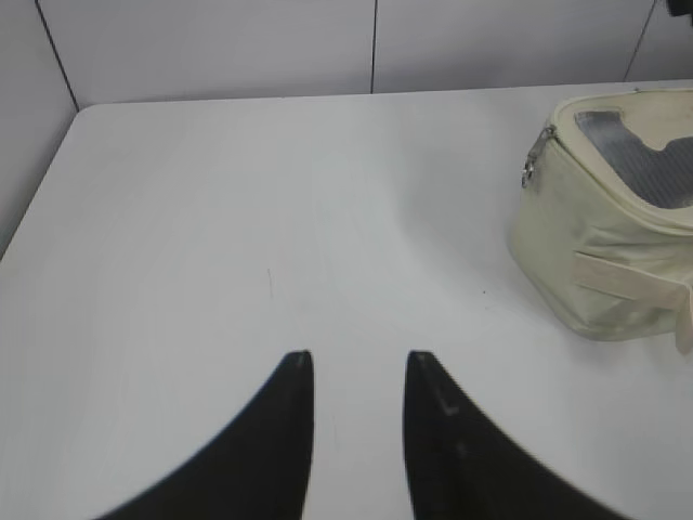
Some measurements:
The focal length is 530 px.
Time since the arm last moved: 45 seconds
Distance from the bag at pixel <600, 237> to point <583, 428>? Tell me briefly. About 5.4in, straight-line.
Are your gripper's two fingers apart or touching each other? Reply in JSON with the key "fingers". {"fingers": "apart"}
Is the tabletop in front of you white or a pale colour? Yes, the tabletop is a pale, whitish colour.
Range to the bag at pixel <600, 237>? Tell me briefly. Close to 14.8in.
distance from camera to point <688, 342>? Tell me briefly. Somewhere near 15.3in.
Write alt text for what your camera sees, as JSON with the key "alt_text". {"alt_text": "Two dark gripper fingers over a mostly bare white table, with a pale fabric bag at the right edge."}
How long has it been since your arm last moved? 45 seconds
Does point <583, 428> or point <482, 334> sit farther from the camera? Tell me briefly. Point <482, 334> sits farther back.
